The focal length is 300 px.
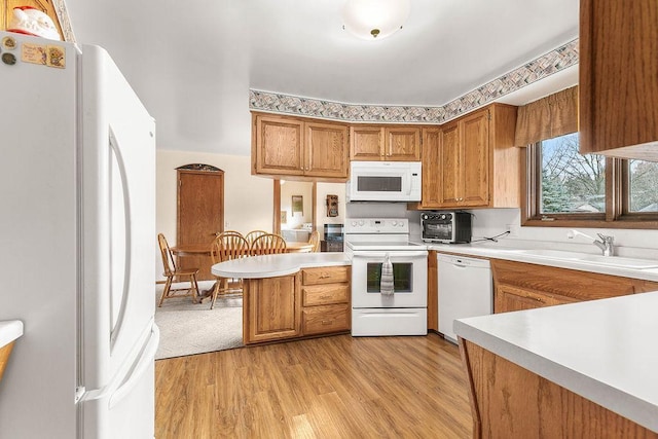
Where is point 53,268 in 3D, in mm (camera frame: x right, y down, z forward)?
(-650, 117, 704)

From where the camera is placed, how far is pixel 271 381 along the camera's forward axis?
209cm

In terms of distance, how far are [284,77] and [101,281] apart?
240 cm

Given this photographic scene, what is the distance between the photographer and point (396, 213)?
3.54 meters

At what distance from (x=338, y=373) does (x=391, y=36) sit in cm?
242

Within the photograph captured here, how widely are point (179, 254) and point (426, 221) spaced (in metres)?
3.25

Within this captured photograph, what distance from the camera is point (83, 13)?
1.84 m

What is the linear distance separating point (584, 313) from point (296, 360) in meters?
2.08

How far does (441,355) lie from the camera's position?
2494 millimetres

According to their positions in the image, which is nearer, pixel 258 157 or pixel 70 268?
pixel 70 268

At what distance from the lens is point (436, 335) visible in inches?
115

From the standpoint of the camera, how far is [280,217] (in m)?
6.34

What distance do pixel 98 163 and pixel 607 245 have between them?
2857mm

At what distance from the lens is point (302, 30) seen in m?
1.98

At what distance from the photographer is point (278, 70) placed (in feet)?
8.35

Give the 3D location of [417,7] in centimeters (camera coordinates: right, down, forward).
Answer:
(53, -125, 176)

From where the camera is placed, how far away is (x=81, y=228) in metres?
0.73

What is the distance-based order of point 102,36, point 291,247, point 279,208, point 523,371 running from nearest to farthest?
point 523,371
point 102,36
point 291,247
point 279,208

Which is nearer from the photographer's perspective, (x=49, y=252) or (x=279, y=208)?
(x=49, y=252)

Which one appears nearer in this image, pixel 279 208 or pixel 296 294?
pixel 296 294

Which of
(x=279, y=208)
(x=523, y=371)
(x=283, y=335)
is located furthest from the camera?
(x=279, y=208)

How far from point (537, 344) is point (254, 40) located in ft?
7.73

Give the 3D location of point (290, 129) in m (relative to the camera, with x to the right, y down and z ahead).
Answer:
(-0.39, -0.92, 3.04)
